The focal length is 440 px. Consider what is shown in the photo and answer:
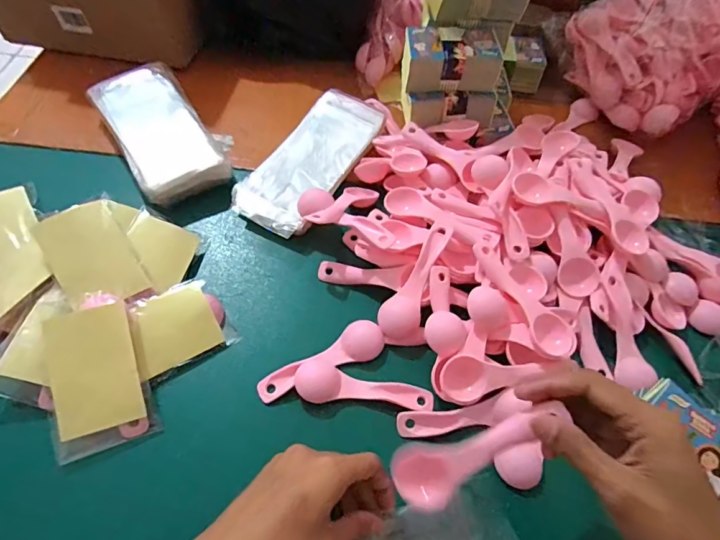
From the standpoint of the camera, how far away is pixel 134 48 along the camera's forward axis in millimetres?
627

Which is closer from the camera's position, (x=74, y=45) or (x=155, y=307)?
(x=155, y=307)

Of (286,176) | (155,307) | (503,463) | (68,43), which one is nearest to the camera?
(503,463)

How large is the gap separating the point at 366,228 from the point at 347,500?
221 millimetres

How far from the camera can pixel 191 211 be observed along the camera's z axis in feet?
1.515

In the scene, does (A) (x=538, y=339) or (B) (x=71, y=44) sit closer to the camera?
(A) (x=538, y=339)

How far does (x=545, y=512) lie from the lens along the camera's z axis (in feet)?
1.056

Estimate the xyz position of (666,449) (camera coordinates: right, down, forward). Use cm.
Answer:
(15.6, 9.2, 22.6)

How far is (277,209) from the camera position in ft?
1.514

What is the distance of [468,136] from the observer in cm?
45.9

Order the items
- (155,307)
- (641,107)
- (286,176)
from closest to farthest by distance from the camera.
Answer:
(155,307)
(286,176)
(641,107)

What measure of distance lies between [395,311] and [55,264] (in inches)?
11.43

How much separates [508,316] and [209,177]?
317mm

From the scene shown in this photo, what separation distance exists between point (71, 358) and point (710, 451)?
1.573ft

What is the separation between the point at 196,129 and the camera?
0.471 metres

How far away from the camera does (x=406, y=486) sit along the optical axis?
27.7cm

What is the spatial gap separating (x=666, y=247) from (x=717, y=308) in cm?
7.2

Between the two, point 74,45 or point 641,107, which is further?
point 74,45

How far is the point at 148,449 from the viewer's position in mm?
337

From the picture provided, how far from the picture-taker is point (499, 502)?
32.3 cm

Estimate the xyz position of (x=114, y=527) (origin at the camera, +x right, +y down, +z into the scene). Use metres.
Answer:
(-0.174, 0.183, 0.314)

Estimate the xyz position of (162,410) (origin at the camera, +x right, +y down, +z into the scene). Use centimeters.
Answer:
(-15.6, 11.1, 34.8)

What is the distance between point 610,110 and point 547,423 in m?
0.461
